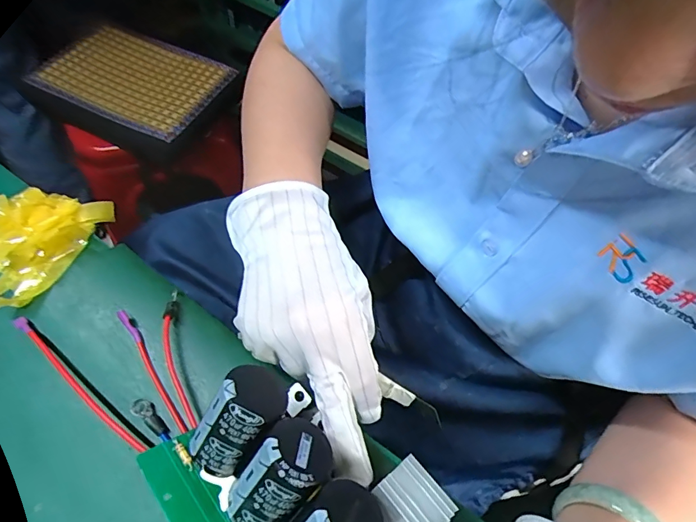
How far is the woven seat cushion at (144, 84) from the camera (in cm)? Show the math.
Edge pixels: (25, 80), (238, 72)
True size ≈ 39.0 cm
Size in the image = √((238 - 25)² + (80 - 72)²) = 213 px
Focal length ≈ 430 px
Distance = focal length × true size / size in the image = 430 × 39.0 / 213 = 78.7 cm
